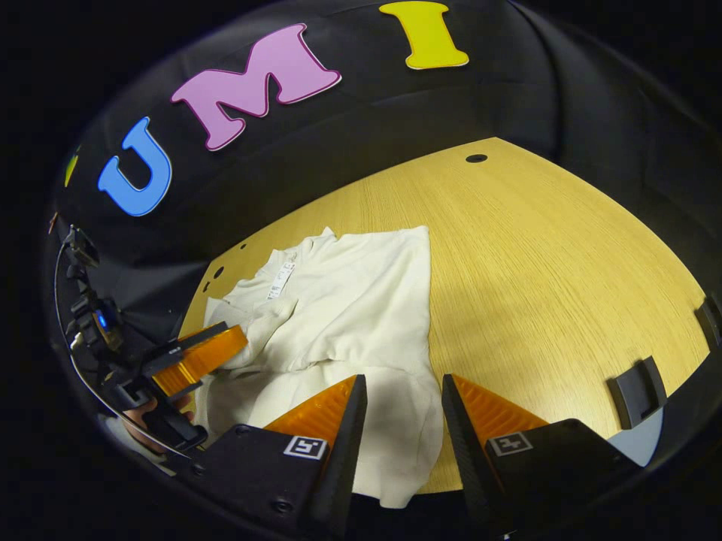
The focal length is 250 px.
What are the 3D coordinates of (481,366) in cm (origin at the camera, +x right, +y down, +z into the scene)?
(11.8, 10.9, 20.1)

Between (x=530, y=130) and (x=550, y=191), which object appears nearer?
(x=550, y=191)

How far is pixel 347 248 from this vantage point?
434mm

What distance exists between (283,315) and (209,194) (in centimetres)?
52.4

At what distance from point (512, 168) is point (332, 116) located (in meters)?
0.443

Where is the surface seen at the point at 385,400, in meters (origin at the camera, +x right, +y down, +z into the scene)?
(0.021, 0.151, 0.214)

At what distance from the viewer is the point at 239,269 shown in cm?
64.9

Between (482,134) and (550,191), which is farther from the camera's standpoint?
(482,134)

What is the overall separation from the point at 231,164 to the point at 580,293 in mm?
775

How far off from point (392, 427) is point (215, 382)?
0.359 metres

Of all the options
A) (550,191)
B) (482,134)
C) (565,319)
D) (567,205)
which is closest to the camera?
(565,319)

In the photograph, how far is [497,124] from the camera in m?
0.512

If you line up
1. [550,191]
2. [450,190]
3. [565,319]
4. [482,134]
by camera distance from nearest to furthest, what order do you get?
[565,319] < [550,191] < [450,190] < [482,134]

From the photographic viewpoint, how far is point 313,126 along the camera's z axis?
491 millimetres

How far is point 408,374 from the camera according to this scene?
22.2 centimetres

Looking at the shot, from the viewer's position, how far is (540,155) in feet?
1.665

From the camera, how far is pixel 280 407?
247 millimetres

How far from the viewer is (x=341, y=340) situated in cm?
27.1

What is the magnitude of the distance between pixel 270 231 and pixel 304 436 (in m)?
0.729

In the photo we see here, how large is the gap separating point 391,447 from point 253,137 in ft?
2.326

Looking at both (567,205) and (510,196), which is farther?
(510,196)

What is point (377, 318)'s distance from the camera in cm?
28.6

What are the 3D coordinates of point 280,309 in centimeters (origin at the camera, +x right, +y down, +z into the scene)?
(-13.0, 7.0, 36.9)
